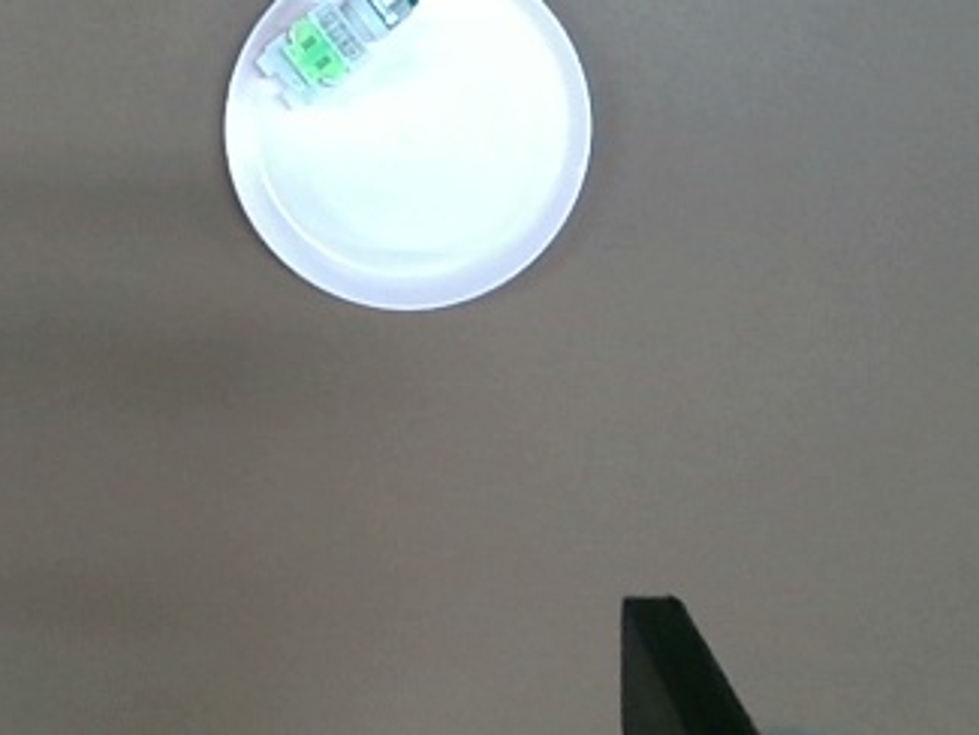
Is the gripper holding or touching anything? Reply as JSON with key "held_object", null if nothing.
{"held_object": null}

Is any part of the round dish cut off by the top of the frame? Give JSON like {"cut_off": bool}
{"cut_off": true}

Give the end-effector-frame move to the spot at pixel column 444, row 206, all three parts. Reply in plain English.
Estimate: 61 millimetres to the right, 4 millimetres up and 444 millimetres forward.

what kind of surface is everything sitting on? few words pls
plain grey-brown flat surface

